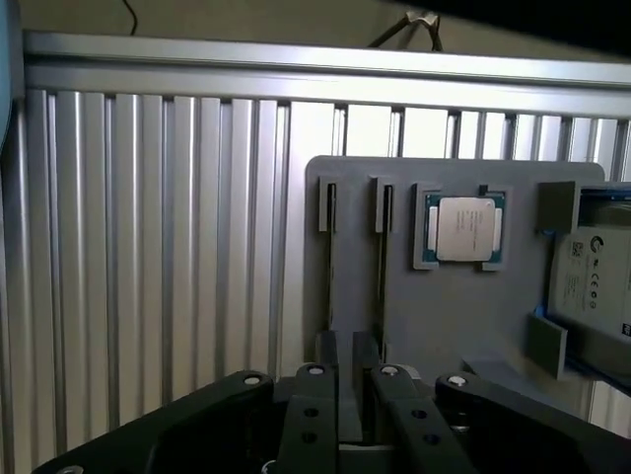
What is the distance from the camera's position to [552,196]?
0.25 m

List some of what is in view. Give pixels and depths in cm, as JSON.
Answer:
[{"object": "ram", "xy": [383, 259], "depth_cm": 26.7}, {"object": "grey holder", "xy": [463, 317], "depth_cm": 27.8}, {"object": "cpu", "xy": [465, 229], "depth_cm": 25.7}]

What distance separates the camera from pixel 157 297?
28.1 cm

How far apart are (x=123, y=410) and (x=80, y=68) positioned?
0.25 meters

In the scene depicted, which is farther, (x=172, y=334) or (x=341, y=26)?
(x=341, y=26)

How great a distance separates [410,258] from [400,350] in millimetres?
67

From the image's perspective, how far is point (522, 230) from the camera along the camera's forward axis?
27.2 cm

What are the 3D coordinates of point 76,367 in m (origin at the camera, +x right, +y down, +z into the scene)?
(-0.177, 0.094, 0.285)

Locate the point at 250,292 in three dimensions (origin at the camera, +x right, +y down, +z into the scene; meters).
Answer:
(-0.046, 0.037, 0.282)

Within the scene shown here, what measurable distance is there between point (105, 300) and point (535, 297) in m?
0.31

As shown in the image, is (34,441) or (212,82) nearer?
(212,82)

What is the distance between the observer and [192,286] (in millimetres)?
280

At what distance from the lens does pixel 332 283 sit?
0.888ft

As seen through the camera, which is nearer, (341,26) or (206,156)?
(206,156)

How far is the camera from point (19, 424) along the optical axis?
289 mm

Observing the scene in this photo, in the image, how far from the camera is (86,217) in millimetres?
275

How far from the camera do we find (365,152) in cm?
27.3
